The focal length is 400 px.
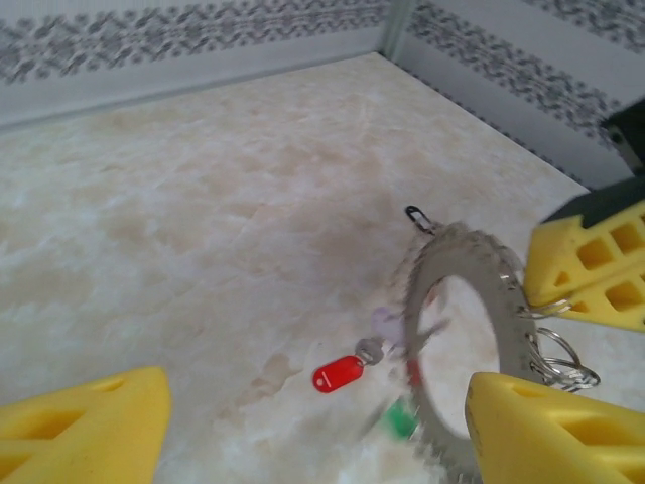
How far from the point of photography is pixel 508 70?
0.722m

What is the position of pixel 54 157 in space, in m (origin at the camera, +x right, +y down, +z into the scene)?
(-0.303, -0.102, 0.456)

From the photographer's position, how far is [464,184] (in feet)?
1.882

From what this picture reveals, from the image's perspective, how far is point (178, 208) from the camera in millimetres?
441

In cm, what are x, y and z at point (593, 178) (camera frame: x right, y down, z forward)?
(48.3, -11.6, 68.3)

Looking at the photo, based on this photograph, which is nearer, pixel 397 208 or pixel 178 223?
pixel 178 223

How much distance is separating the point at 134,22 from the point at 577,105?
699 mm

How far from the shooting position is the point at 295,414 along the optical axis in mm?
319

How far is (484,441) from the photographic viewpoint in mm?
86

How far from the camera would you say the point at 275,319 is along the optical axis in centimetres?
37.3

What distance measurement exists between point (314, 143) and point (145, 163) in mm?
230

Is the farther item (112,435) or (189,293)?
(189,293)

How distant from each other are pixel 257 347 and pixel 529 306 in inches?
9.62

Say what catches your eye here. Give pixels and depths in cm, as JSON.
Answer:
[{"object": "red key", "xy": [337, 375], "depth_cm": 34.3}, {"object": "blurred green tag", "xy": [401, 419], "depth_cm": 33.2}, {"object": "small black clip", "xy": [417, 215], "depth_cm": 50.8}]

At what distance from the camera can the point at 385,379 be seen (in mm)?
353

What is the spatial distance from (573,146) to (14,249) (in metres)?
0.822

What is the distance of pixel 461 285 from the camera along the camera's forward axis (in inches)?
17.44

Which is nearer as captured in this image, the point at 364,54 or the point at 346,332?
the point at 346,332
